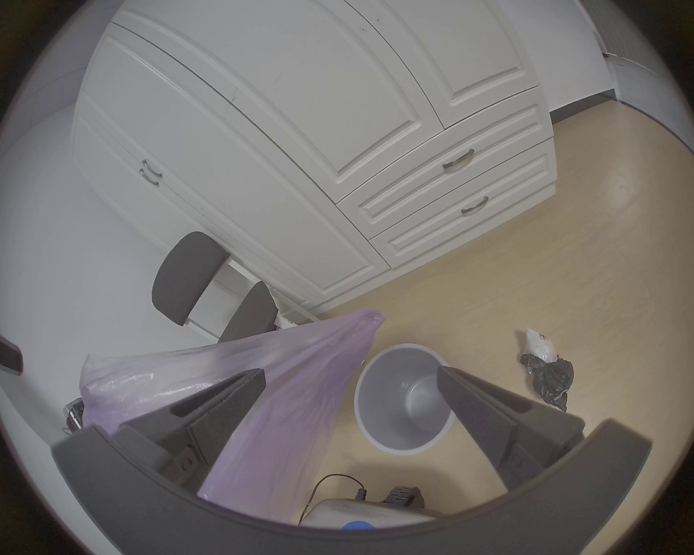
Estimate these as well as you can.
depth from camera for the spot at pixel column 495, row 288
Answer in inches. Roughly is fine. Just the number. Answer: 21
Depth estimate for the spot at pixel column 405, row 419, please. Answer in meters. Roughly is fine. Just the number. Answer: 0.46
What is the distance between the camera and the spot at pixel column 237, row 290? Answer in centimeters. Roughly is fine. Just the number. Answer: 92
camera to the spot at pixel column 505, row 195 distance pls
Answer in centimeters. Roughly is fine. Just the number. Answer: 51
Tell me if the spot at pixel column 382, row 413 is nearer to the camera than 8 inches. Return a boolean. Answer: false
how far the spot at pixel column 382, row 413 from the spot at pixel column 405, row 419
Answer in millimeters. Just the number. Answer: 113
